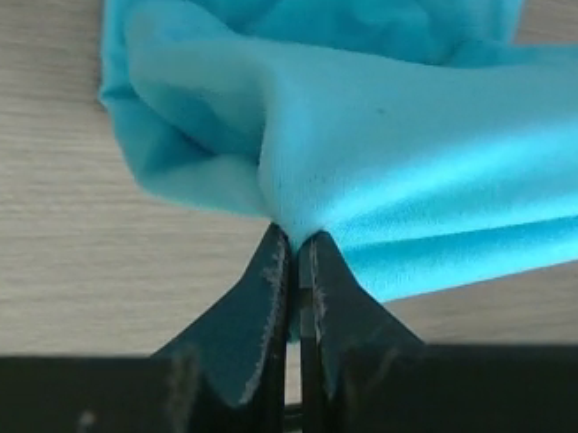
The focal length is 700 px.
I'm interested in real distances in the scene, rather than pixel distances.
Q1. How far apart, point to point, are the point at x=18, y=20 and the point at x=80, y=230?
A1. 9 cm

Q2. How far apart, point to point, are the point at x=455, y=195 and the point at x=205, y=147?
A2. 13 cm

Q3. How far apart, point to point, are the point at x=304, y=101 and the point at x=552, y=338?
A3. 41 cm

